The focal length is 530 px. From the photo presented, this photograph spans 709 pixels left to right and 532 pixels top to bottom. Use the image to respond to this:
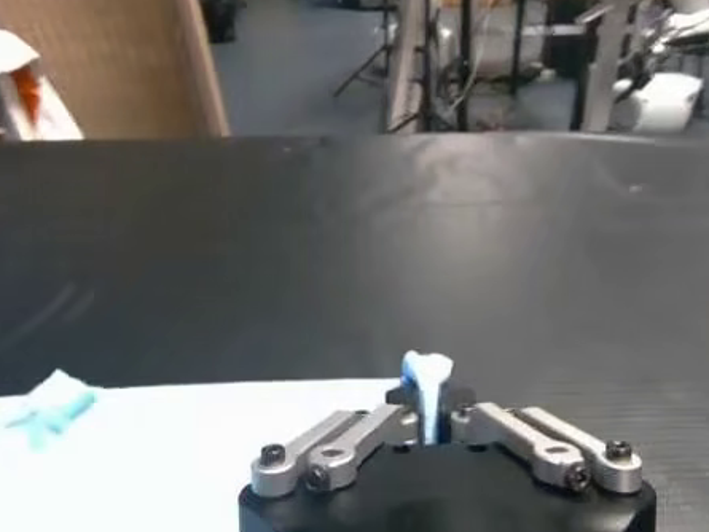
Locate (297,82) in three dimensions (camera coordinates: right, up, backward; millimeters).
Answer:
(-369, 1213, -3521)

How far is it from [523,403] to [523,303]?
0.069 m

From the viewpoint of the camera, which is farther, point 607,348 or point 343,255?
point 343,255

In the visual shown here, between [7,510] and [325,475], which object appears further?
[7,510]

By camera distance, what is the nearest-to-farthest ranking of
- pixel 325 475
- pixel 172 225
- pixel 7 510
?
pixel 325 475, pixel 7 510, pixel 172 225

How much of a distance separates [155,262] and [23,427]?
12.1cm

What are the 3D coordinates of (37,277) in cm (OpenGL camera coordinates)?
(-18.9, -0.7, -33.0)

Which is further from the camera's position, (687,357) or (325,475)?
(687,357)

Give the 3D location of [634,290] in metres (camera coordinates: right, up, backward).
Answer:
(0.154, -0.014, -0.274)

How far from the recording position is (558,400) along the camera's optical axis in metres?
0.221

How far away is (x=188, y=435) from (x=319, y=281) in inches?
4.23

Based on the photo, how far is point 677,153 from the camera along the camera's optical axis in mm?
406

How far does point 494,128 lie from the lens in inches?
101.45

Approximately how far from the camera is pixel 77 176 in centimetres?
44.7

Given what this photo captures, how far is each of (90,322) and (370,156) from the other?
24.5 cm

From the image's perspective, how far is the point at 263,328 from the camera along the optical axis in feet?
0.906

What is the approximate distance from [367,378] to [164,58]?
1807 millimetres

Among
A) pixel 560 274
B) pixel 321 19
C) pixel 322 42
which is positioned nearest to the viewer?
pixel 560 274

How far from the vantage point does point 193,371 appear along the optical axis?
0.837ft

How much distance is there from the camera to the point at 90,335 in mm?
284

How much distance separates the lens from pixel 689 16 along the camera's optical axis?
1.550 meters

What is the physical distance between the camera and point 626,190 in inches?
14.33

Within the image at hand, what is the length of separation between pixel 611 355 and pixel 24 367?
0.931 feet
